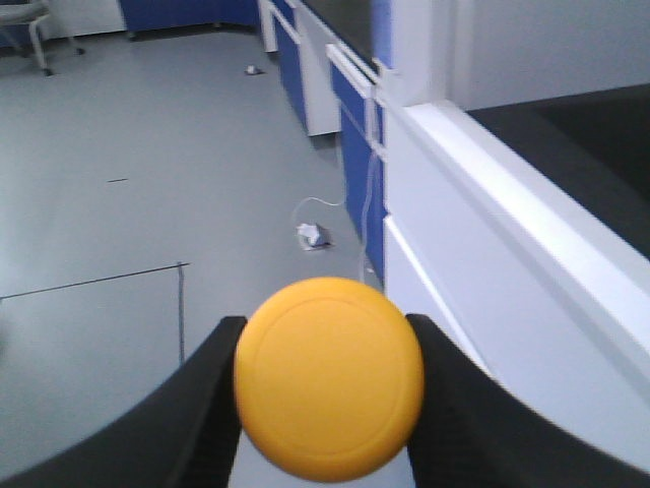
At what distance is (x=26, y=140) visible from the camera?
9.260ft

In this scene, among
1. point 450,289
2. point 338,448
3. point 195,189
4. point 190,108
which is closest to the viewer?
point 338,448

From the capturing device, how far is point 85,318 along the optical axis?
1.635m

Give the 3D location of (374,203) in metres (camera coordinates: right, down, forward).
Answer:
(0.145, -0.070, 1.470)

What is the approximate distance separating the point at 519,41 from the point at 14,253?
6.462 ft

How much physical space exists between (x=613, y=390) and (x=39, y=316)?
1730mm

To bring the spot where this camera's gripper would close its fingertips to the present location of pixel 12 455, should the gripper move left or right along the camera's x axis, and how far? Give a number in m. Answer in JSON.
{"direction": "left", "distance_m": 0.776}

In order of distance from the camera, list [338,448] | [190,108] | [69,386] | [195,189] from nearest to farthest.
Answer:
[338,448] < [69,386] < [195,189] < [190,108]

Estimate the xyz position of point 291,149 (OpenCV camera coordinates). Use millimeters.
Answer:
(-167, -396, 2553)

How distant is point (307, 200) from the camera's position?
2154 mm

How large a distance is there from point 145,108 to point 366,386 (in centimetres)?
332.5

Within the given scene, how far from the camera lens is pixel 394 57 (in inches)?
26.36

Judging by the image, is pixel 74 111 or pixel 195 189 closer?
pixel 195 189

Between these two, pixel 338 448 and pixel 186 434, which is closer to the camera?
pixel 186 434

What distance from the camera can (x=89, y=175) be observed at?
2444 mm

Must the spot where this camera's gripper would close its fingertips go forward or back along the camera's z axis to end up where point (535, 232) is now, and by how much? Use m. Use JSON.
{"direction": "forward", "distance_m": 0.319}

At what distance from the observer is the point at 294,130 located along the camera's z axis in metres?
2.744

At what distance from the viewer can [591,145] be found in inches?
23.51

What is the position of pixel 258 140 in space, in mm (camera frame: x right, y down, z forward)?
(-353, -462, 2664)

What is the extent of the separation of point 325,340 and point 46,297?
1.903 m

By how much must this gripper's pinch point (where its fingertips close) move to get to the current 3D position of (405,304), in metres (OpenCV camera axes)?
(0.142, 0.105, 0.762)

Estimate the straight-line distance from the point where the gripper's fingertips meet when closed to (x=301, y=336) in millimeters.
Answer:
23

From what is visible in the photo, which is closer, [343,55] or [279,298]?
[279,298]

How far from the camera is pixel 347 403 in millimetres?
94

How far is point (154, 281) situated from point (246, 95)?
1801 millimetres

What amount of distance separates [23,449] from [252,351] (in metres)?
1.481

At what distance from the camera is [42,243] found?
199.7 centimetres
